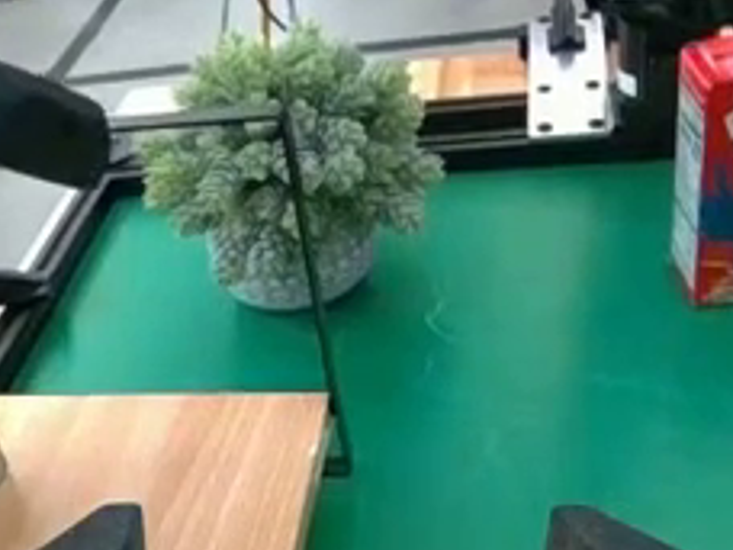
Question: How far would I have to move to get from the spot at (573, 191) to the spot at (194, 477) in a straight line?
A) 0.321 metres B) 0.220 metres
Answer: A)

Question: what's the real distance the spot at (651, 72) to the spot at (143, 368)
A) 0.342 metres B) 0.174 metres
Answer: A)

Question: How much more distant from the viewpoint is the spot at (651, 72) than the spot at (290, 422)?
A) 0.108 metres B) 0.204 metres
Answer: B)

